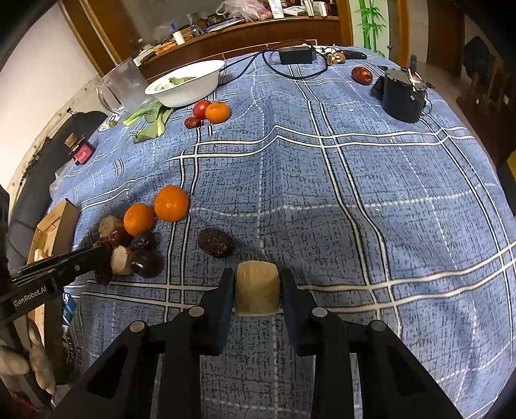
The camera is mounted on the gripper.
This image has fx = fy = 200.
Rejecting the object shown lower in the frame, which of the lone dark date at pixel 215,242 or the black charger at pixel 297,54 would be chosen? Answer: the black charger
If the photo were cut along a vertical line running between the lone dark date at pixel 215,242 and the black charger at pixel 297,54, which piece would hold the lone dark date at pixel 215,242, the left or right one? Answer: left
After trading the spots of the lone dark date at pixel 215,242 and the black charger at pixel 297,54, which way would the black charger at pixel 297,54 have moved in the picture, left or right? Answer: left
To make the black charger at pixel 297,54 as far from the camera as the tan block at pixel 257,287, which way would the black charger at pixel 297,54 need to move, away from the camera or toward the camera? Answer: toward the camera
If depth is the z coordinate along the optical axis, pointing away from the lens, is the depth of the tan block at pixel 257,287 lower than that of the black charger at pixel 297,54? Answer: yes
